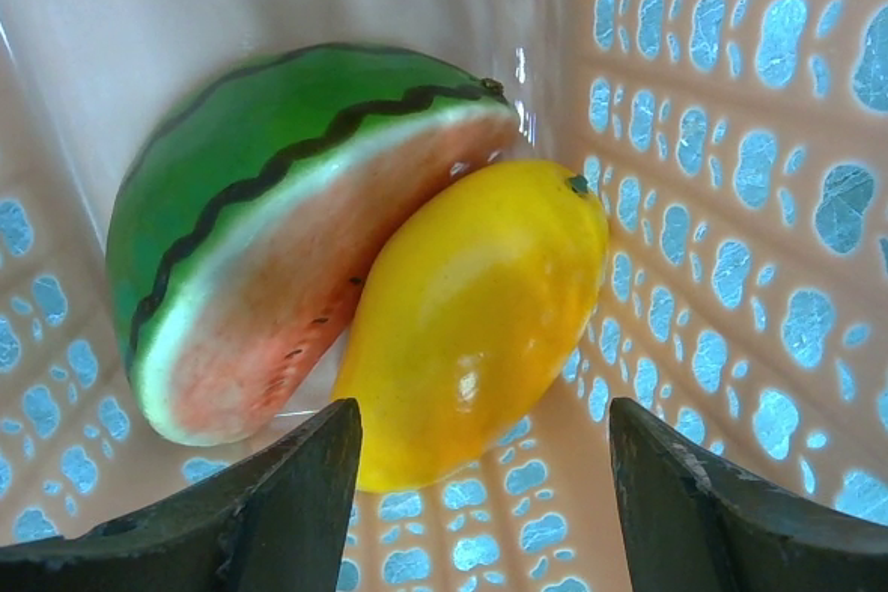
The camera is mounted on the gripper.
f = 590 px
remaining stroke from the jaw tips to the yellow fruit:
22 mm
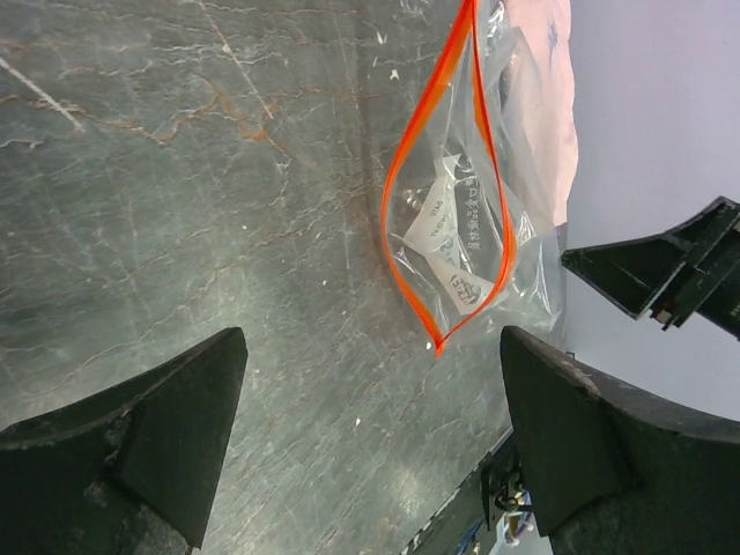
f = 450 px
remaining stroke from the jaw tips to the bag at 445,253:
133 mm
